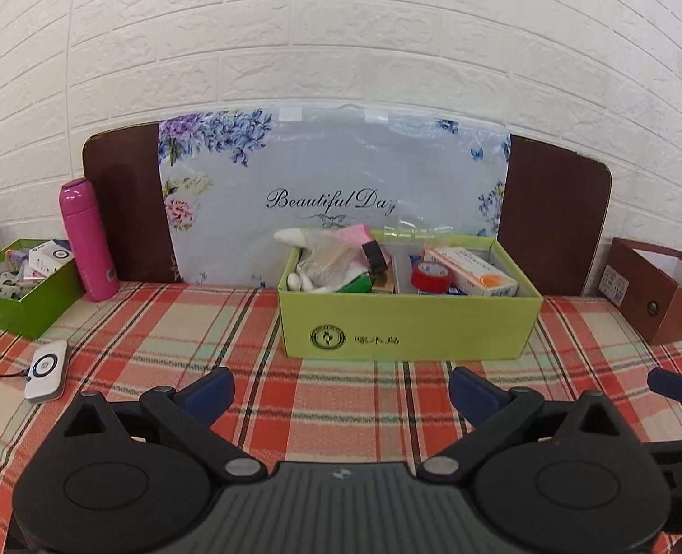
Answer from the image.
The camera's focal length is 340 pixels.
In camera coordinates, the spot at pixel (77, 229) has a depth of 0.385 m.
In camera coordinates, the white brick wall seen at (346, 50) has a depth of 0.364 m.
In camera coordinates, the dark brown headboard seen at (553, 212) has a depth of 0.434 m.
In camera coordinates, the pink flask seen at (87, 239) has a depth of 0.401 m.
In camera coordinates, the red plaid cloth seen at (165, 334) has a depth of 0.381 m.
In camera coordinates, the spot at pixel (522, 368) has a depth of 0.347 m.
